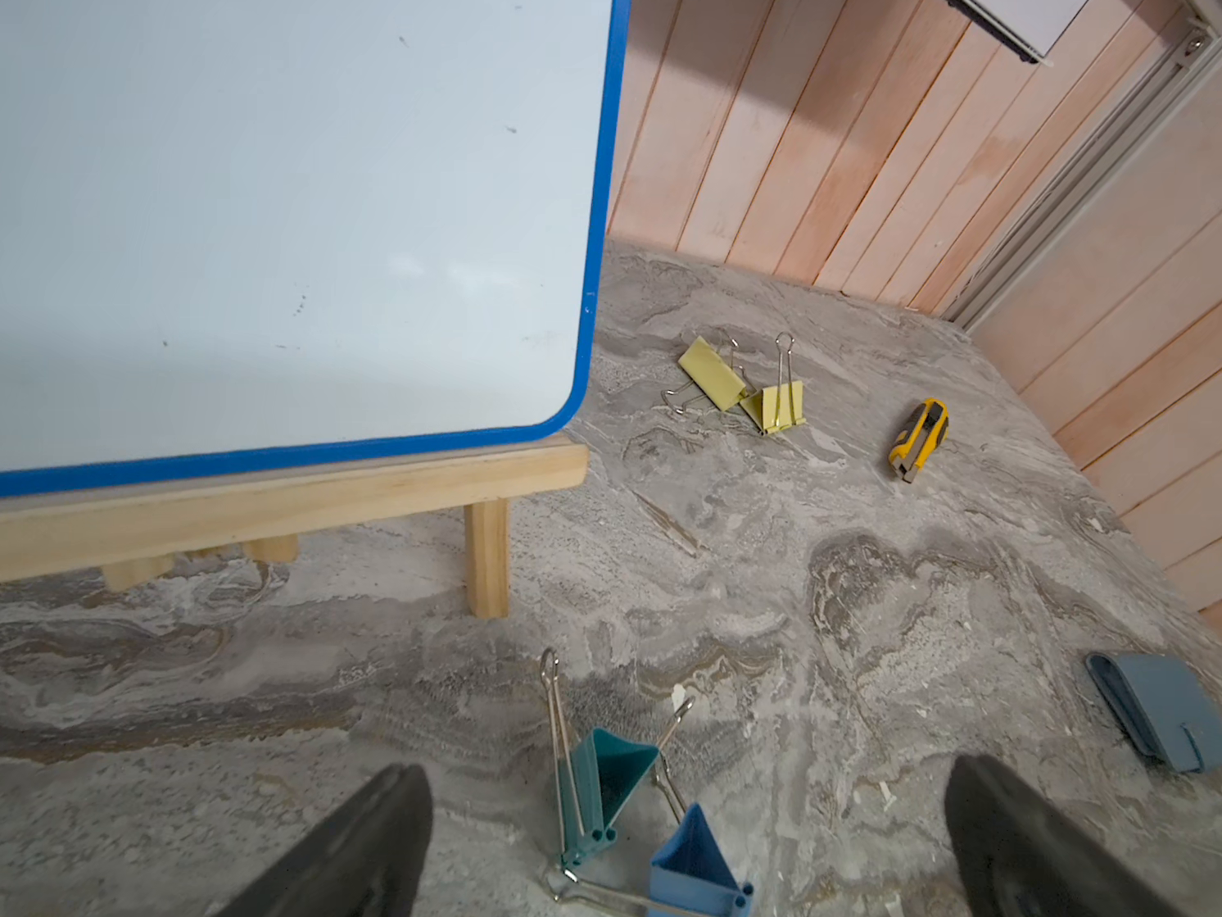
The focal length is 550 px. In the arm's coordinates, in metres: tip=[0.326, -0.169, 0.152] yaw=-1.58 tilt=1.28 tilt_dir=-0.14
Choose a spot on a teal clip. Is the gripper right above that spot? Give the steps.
Teal clip: at (612, 771)
Spot straight below the gripper: (518, 908)
Error right in the picture ≈ 0.018 m
Error up in the picture ≈ 0.032 m
Picture right, in the arm's axes = (cos(yaw), sin(yaw)) = (cos(-1.58), sin(-1.58)) = (-0.009, -1.000)
Picture up, in the arm's axes = (-sin(yaw), cos(yaw)) = (1.000, -0.009)
Move = error right * picture right + error up * picture up = 0.018 * (-0.009, -1.000) + 0.032 * (1.000, -0.009) = (0.032, -0.018) m
Goal = tip + move = (0.326, -0.169) + (0.032, -0.018) = (0.358, -0.187) m
Length of the move = sqrt(0.032^2 + (-0.018)^2) = 0.037 m
Lined up (within 0.02 m)? 0.037 >= 0.02, so no
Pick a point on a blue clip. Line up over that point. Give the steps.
Blue clip: at (696, 868)
Spot straight below the gripper: (518, 908)
Error right in the picture ≈ 0.051 m
Error up in the picture ≈ 0.008 m
Picture right, in the arm's axes = (cos(yaw), sin(yaw)) = (cos(-1.58), sin(-1.58)) = (-0.009, -1.000)
Picture up, in the arm's axes = (-sin(yaw), cos(yaw)) = (1.000, -0.009)
Move = error right * picture right + error up * picture up = 0.051 * (-0.009, -1.000) + 0.008 * (1.000, -0.009) = (0.008, -0.051) m
Goal = tip + move = (0.326, -0.169) + (0.008, -0.051) = (0.334, -0.220) m
Length of the move = sqrt(0.008^2 + (-0.051)^2) = 0.052 m
Lined up before moving (within 0.02 m)? 0.052 >= 0.02, so no
